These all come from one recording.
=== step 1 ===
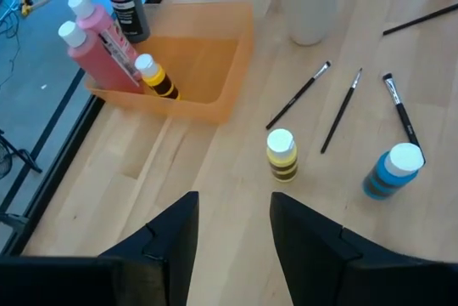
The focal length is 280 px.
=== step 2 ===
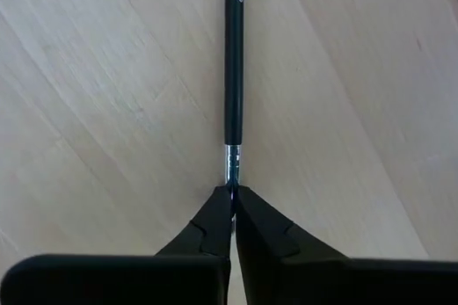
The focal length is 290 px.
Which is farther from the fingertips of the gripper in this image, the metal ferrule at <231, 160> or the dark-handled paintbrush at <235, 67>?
the dark-handled paintbrush
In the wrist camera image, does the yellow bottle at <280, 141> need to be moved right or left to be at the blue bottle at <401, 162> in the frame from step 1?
right
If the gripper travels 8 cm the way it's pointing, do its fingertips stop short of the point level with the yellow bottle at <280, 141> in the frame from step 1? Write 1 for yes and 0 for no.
1
